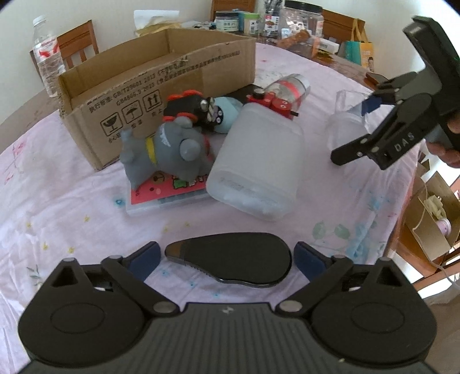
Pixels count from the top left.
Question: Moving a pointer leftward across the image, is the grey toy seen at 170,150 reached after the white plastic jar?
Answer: Yes.

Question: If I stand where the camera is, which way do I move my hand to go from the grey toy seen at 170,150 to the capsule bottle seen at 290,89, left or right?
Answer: Right.

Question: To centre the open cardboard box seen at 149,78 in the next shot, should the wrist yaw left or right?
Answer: Left.

